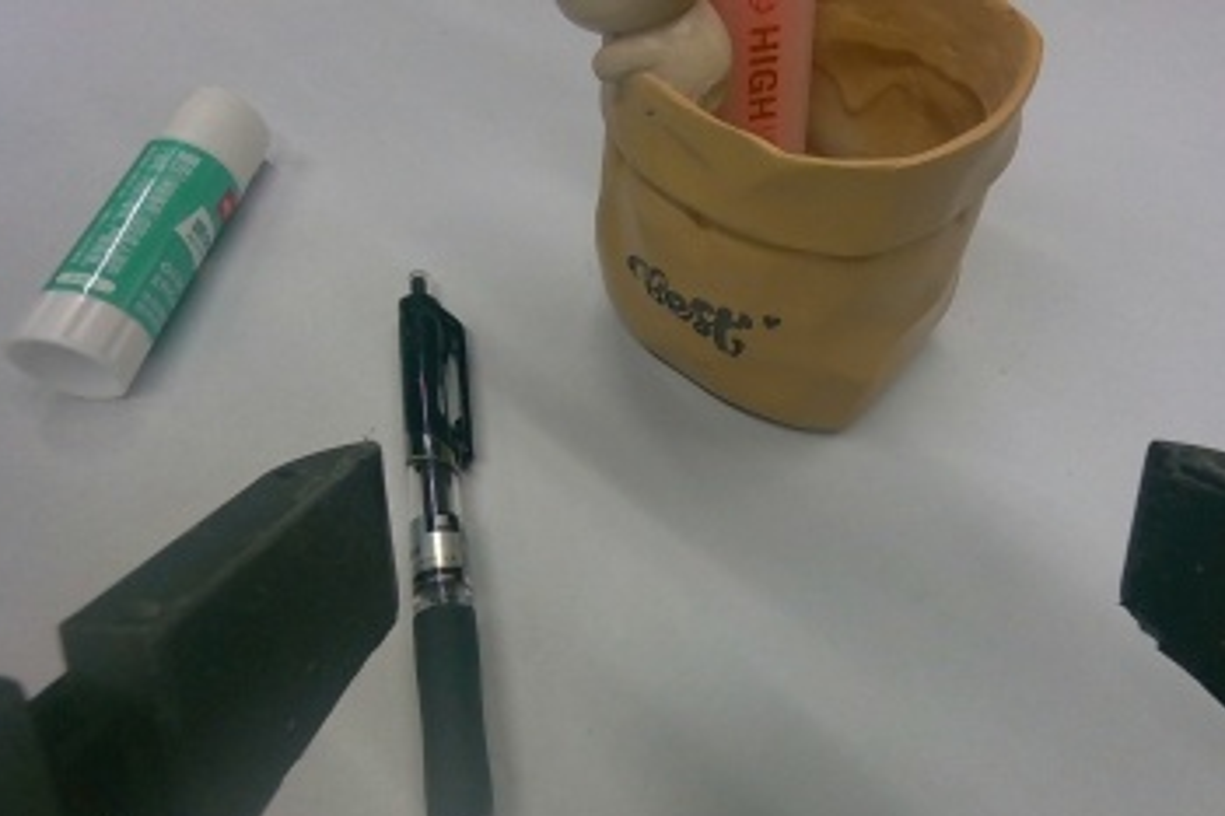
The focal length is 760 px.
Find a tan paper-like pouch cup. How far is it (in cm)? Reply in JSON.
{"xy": [782, 253], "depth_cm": 13.2}
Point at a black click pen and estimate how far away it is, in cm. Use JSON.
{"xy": [432, 330], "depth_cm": 18.7}
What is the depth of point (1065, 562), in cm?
15.7
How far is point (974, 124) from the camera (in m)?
0.149
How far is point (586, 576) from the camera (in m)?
0.159
